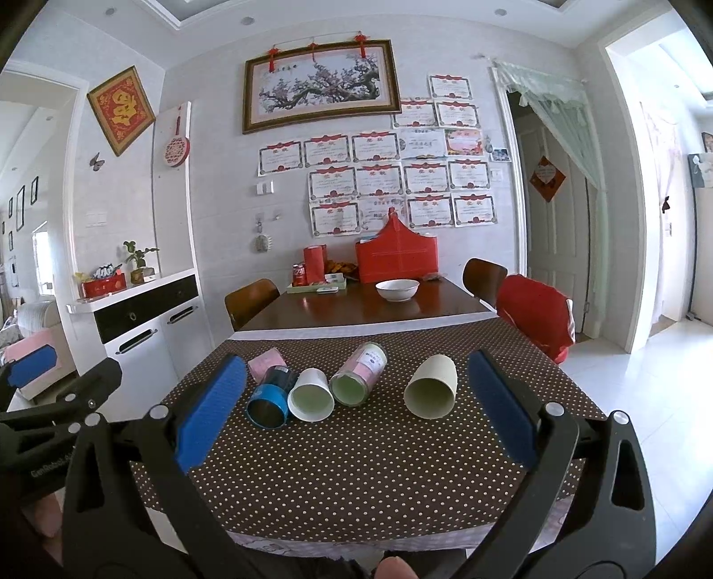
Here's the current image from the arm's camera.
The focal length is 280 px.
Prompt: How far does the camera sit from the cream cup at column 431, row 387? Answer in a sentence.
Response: The camera sees the cream cup at column 431, row 387 at a depth of 0.44 meters.

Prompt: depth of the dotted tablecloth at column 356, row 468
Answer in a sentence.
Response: The dotted tablecloth at column 356, row 468 appears at a camera distance of 0.31 meters.

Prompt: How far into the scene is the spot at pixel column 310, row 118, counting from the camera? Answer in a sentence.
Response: The z-distance from the camera to the spot at pixel column 310, row 118 is 1.40 meters.

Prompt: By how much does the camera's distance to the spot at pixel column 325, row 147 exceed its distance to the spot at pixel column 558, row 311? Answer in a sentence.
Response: Seen from the camera, the spot at pixel column 325, row 147 lies further off than the spot at pixel column 558, row 311 by about 0.85 meters.

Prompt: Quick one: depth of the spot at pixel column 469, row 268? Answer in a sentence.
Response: The z-distance from the camera to the spot at pixel column 469, row 268 is 1.37 meters.

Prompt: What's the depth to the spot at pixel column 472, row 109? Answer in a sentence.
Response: The distance between the lens and the spot at pixel column 472, row 109 is 1.35 meters.

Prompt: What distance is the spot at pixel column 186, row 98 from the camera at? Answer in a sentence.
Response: The camera depth at the spot at pixel column 186, row 98 is 1.35 meters.

